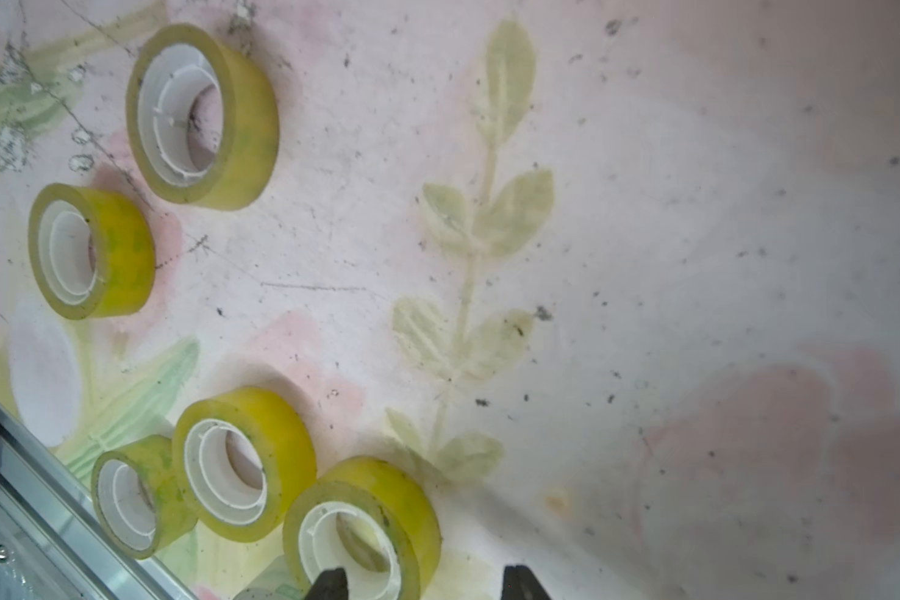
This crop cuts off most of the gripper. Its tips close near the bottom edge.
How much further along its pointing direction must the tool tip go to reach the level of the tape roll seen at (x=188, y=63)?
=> roughly 3.2 inches
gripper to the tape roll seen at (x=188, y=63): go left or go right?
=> left
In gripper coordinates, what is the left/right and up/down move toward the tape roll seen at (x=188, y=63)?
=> 2.7 inches to the left, 4.2 inches up
